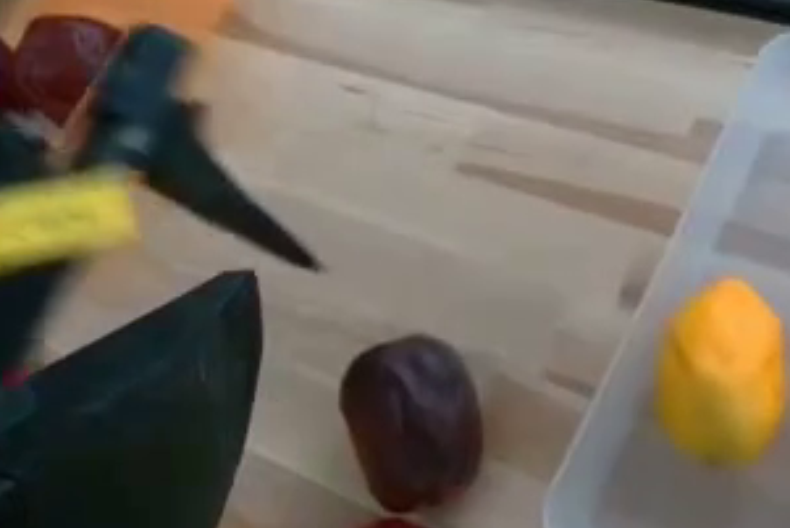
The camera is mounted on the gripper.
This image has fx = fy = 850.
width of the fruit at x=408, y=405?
about 5.6 cm
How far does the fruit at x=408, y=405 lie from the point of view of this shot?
about 37.0 cm
